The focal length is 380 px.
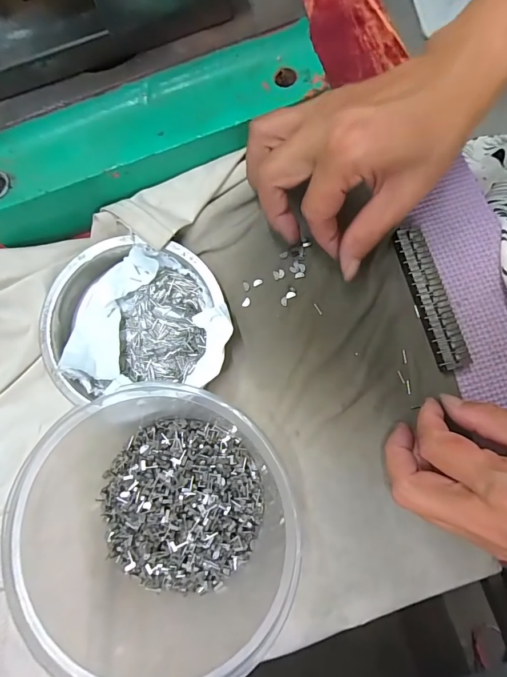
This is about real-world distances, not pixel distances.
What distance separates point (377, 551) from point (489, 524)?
0.275 ft

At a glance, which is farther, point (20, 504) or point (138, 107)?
point (138, 107)

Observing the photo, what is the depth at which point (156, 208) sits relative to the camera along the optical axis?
0.856 ft

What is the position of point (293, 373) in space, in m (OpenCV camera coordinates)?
(0.027, 0.023, 0.252)

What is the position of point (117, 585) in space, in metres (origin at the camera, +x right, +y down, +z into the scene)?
(-0.082, 0.148, 0.225)

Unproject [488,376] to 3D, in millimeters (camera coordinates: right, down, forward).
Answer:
(155, 25, 248)

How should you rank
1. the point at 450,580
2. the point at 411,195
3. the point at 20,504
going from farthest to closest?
the point at 450,580 > the point at 411,195 > the point at 20,504

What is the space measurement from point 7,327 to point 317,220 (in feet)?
0.747

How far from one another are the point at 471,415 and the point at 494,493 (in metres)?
0.053

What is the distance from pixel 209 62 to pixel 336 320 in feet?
0.613

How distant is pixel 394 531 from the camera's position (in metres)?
0.238

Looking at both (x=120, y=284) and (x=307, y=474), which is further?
(x=120, y=284)

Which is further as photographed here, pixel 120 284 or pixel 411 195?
pixel 120 284

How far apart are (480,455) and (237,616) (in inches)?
6.51

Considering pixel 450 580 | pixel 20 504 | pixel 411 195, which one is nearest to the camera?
pixel 20 504

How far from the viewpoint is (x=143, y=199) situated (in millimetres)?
262

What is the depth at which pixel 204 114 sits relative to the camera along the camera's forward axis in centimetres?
24.6

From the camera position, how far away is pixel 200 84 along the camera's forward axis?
0.812ft

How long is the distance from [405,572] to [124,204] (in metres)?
0.300

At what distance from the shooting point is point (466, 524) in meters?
0.181

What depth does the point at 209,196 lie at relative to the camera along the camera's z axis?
0.851ft

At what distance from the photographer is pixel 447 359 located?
240 mm

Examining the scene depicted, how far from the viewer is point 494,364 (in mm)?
249
